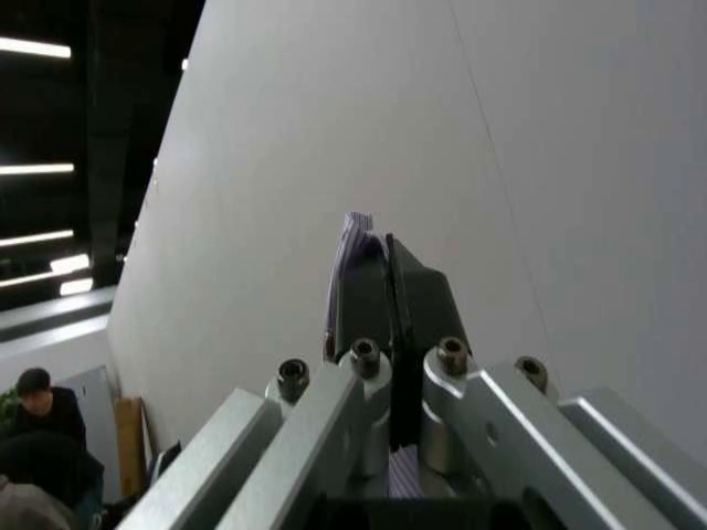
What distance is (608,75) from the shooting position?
471 mm

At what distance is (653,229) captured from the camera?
446 millimetres

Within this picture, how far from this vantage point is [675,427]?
0.459 m

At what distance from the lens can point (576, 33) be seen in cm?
50.0

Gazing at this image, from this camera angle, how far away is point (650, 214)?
0.446 metres

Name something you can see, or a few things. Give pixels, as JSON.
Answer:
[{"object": "shirt", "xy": [354, 236]}]

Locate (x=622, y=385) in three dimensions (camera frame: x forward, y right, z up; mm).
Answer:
(495, 380, -124)

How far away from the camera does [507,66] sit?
574mm

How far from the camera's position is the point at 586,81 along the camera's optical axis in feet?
1.607

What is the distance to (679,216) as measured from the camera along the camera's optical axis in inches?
16.77

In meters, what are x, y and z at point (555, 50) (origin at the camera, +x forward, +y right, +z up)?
(0.521, 0.300, 0.239)
